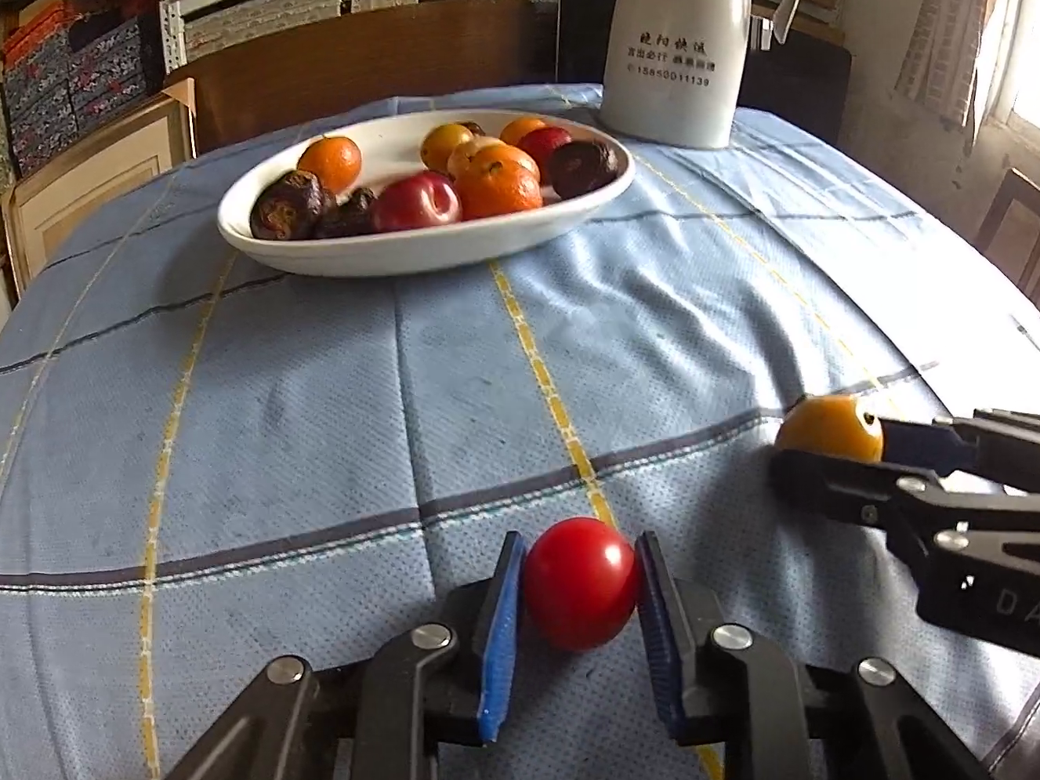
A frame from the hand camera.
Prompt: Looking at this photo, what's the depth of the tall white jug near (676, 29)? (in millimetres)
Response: Roughly 316 millimetres.

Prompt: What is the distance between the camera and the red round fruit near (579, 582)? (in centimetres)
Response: Roughly 10.2 centimetres.

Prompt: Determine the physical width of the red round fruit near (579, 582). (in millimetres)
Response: Roughly 30 millimetres.

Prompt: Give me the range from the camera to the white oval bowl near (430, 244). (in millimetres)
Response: Roughly 177 millimetres.

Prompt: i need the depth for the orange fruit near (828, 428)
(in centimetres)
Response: Roughly 13.5 centimetres.

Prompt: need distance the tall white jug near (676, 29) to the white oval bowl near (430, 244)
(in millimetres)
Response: Roughly 348 millimetres.

